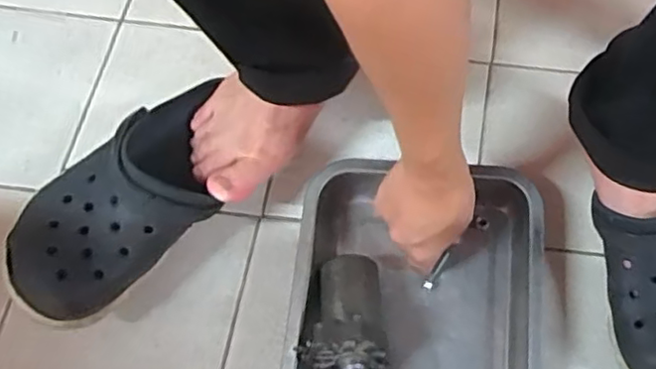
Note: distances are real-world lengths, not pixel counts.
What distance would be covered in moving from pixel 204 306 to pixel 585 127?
1.227 feet

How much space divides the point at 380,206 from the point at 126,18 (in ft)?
1.274

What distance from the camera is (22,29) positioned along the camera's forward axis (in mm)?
761

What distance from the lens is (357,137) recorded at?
65.0 centimetres

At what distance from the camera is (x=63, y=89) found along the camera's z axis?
72.3 cm

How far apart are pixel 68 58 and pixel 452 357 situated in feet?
1.662

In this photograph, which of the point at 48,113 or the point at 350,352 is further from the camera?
the point at 48,113

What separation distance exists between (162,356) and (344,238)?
18.6cm

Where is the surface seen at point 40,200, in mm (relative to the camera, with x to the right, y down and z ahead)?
(-227, 13, 586)

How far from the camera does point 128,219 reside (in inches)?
22.25

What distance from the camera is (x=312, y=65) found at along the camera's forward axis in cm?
50.8

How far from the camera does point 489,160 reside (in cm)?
61.1

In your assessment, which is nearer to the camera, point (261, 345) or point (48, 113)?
point (261, 345)

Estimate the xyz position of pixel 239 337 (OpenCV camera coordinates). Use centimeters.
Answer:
(-7.2, 13.5, 59.3)

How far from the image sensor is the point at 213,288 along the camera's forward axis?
61.8cm

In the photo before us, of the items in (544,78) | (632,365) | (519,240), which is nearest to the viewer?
(632,365)

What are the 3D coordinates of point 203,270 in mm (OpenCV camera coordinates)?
(-107, 79, 625)

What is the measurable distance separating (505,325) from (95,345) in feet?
1.191

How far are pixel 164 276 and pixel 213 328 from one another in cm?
6.5

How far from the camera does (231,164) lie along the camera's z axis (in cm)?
58.2

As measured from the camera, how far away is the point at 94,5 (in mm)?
761

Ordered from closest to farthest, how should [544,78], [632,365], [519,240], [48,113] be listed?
[632,365], [519,240], [544,78], [48,113]

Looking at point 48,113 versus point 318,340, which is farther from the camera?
point 48,113
